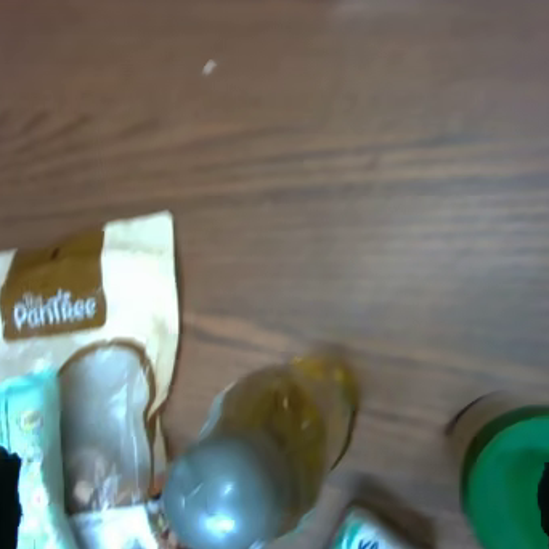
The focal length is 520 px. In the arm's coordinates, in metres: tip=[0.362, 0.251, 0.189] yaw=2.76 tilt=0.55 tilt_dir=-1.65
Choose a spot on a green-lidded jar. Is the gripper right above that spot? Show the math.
Green-lidded jar: pixel (509, 432)
Going straight down, the gripper lands at: (358, 383)
Offset right in the image ≈ 0.061 m
Offset up in the image ≈ -0.009 m
Image right, in the arm's axes = (cos(yaw), sin(yaw)) = (cos(2.76), sin(2.76)) = (-0.928, 0.372)
Image up, in the arm's axes = (-sin(yaw), cos(yaw)) = (-0.372, -0.928)
Move = offset right * image right + offset up * image up = 0.061 * (-0.928, 0.372) + (-0.009) * (-0.372, -0.928) = (-0.053, 0.031) m
New position = tip + move = (0.362, 0.251) + (-0.053, 0.031) = (0.309, 0.282) m
Distance to move = sqrt((-0.053)^2 + 0.031^2) = 0.061 m
Lined up (within 0.02 m)? 0.061 >= 0.02, so no
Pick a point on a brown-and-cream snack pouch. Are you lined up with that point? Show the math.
Brown-and-cream snack pouch: pixel (66, 304)
Going straight down, the gripper lands at: (358, 383)
Offset right in the image ≈ -0.172 m
Offset up in the image ≈ 0.045 m
Image right, in the arm's axes = (cos(yaw), sin(yaw)) = (cos(2.76), sin(2.76)) = (-0.928, 0.372)
Image up, in the arm's axes = (-sin(yaw), cos(yaw)) = (-0.372, -0.928)
Move = offset right * image right + offset up * image up = -0.172 * (-0.928, 0.372) + 0.045 * (-0.372, -0.928) = (0.143, -0.106) m
New position = tip + move = (0.362, 0.251) + (0.143, -0.106) = (0.505, 0.145) m
Distance to move = sqrt(0.143^2 + (-0.106)^2) = 0.178 m
Lined up (within 0.02 m)? 0.178 >= 0.02, so no
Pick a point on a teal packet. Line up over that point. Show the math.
Teal packet: pixel (5, 416)
Going straight down, the gripper lands at: (358, 383)
Offset right in the image ≈ -0.177 m
Offset up in the image ≈ -0.015 m
Image right, in the arm's axes = (cos(yaw), sin(yaw)) = (cos(2.76), sin(2.76)) = (-0.928, 0.372)
Image up, in the arm's axes = (-sin(yaw), cos(yaw)) = (-0.372, -0.928)
Move = offset right * image right + offset up * image up = -0.177 * (-0.928, 0.372) + (-0.015) * (-0.372, -0.928) = (0.170, -0.052) m
New position = tip + move = (0.362, 0.251) + (0.170, -0.052) = (0.532, 0.199) m
Distance to move = sqrt(0.170^2 + (-0.052)^2) = 0.178 m
Lined up to begin with (within 0.02 m)? 0.178 >= 0.02, so no
